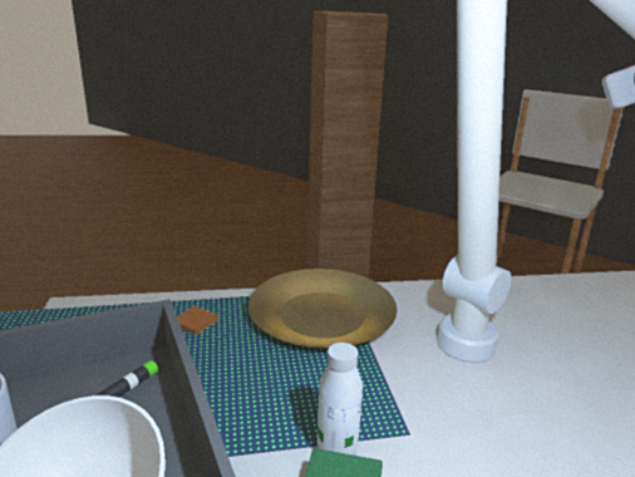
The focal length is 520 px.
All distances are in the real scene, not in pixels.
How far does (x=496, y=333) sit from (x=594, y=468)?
21.7cm

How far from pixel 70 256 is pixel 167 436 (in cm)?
223.8

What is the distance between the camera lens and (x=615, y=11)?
61.0cm

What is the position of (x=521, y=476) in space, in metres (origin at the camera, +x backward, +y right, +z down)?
(-0.572, 0.222, 0.258)

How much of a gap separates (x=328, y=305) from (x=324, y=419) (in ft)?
1.067

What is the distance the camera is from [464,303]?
0.737m

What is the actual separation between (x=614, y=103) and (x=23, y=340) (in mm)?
968

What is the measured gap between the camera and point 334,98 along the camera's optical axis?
1.964 meters

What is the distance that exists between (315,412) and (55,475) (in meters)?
0.290

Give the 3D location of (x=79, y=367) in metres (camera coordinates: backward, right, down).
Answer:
(-0.710, -0.319, 0.173)

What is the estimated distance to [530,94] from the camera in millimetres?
2384

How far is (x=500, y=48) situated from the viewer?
54.4 centimetres

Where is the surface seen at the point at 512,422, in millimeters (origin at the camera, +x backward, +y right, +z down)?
(-645, 240, 226)

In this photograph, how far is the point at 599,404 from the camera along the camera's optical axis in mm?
678

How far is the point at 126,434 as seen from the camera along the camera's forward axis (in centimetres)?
48.1

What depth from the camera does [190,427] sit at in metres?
0.617

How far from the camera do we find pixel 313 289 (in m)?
0.912
